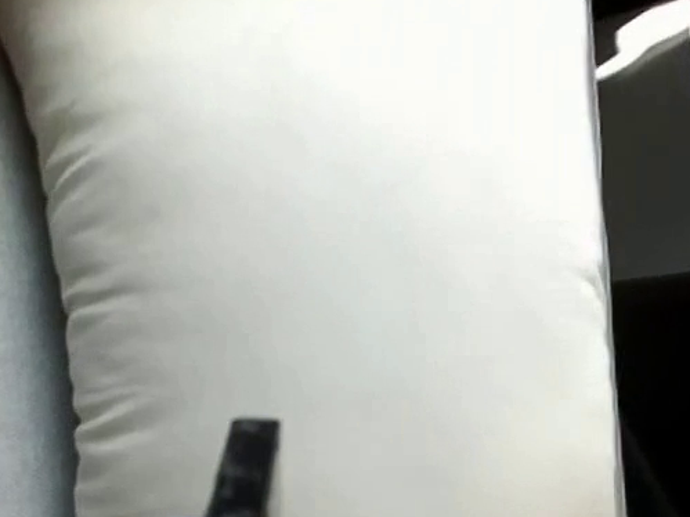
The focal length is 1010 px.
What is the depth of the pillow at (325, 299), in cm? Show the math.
Physical size: about 22.8 cm
Endpoints: (66, 324), (603, 273)
Size in the image = sqrt((603 - 66)^2 + (324 - 273)^2) = 539 px
Depth = focal length * physical size / size in the image = 1010 * 22.8 / 539 = 42.7 cm
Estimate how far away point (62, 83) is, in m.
0.42
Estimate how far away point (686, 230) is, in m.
1.51
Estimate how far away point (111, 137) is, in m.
0.41
